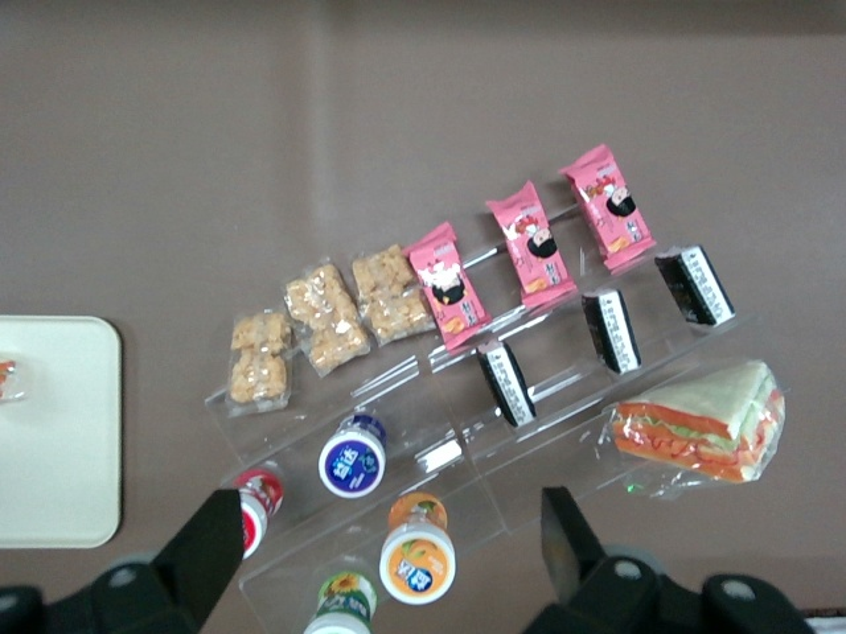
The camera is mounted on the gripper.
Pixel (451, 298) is 6 cm above the table.
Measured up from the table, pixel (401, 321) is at 6 cm.
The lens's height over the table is 59 cm.
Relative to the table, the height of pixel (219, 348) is 0 cm.
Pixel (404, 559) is 23 cm above the table.
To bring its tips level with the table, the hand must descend 44 cm.
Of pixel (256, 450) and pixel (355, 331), pixel (355, 331) is higher.
